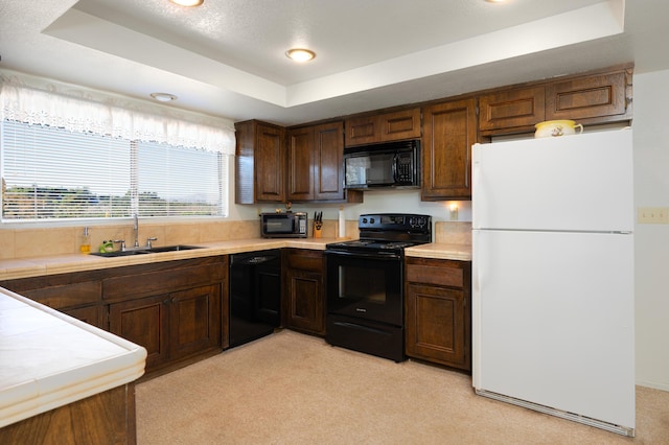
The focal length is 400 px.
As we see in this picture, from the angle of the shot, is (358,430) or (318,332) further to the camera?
(318,332)

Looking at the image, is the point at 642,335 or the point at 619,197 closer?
the point at 619,197

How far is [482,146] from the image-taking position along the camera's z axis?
8.17 feet

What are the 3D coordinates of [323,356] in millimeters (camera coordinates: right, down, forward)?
(-89, 1087, 3219)

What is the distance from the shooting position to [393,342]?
10.1 ft

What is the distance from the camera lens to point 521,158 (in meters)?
2.36

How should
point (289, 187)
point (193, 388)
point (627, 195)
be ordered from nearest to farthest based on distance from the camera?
1. point (627, 195)
2. point (193, 388)
3. point (289, 187)

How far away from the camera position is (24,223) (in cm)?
265

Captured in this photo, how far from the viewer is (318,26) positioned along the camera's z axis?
2.38m

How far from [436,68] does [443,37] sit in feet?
0.67

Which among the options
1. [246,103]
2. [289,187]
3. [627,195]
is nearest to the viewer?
[627,195]

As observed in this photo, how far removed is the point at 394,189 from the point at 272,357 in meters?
1.78

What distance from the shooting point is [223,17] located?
2242mm

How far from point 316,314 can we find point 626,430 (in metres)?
2.30

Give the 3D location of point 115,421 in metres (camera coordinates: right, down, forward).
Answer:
(-0.43, 0.39, 0.78)

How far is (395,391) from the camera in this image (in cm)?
262

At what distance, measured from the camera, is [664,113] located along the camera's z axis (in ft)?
8.61

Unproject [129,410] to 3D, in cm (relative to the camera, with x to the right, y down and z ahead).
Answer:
(-42, 38, 81)

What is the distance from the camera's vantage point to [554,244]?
226 centimetres

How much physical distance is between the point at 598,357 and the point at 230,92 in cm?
293

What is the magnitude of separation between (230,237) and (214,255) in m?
0.85

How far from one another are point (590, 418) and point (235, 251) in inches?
104

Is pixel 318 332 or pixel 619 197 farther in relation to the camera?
pixel 318 332
